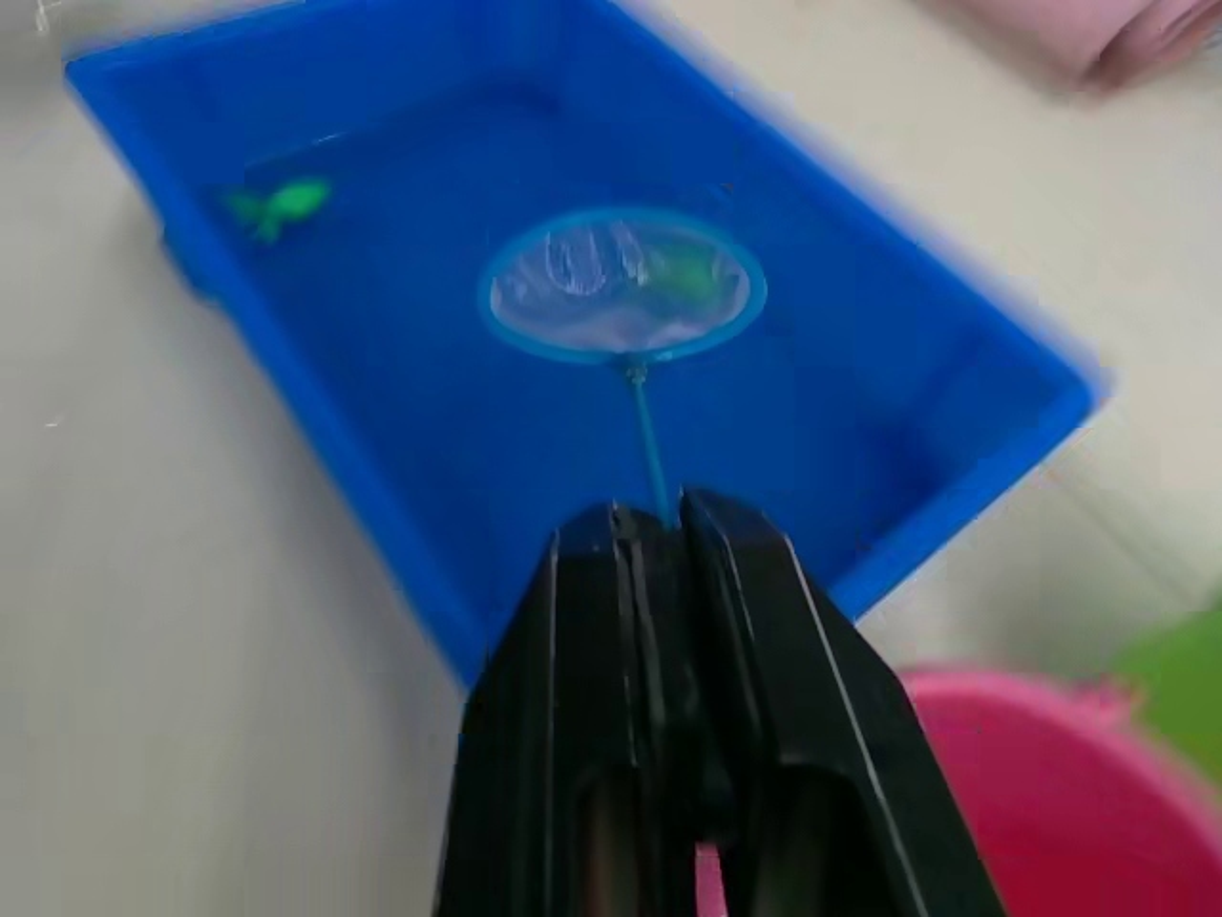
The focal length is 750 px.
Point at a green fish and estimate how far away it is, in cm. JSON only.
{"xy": [294, 201], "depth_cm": 28.7}
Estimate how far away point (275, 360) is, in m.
0.20
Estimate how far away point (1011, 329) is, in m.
0.22
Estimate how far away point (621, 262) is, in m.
0.21
